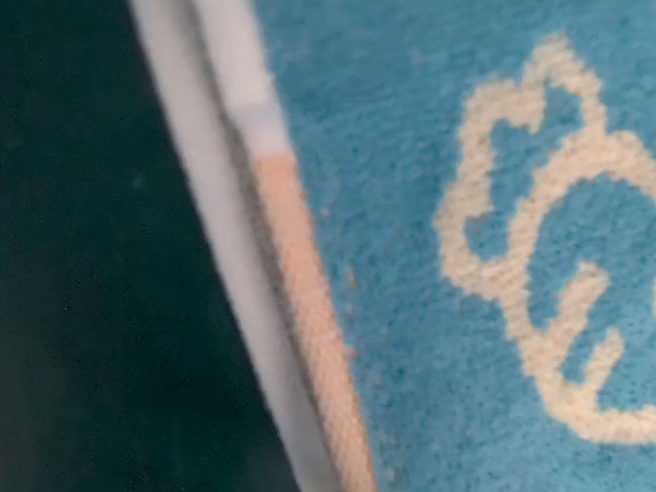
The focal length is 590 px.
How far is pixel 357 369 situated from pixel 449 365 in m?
0.015

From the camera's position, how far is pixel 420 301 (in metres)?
0.089

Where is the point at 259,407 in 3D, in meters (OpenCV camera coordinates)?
(-0.011, 0.024, 0.095)

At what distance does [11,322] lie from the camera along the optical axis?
0.277 feet

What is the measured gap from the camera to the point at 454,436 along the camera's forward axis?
9.8 centimetres

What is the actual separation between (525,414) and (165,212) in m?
0.066

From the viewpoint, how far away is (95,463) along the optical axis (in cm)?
9.4

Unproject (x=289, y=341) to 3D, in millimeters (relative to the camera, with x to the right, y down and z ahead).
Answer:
(-6, 14, 90)

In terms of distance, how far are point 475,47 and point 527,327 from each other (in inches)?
1.67

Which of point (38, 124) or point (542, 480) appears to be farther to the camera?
point (542, 480)

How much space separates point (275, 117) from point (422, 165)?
0.81 inches

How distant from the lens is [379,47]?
7.3 centimetres

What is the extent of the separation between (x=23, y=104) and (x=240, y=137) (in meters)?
0.027

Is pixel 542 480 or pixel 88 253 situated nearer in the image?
pixel 88 253

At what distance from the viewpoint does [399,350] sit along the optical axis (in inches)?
3.62

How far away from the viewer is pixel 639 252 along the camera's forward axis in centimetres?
9.0

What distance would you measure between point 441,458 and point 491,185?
44 mm

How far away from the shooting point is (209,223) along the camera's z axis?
83 mm

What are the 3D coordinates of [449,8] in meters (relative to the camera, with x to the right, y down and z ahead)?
(0.015, -0.027, 0.072)

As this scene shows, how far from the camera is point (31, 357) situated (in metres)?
0.087

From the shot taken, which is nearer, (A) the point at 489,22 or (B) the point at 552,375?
(A) the point at 489,22
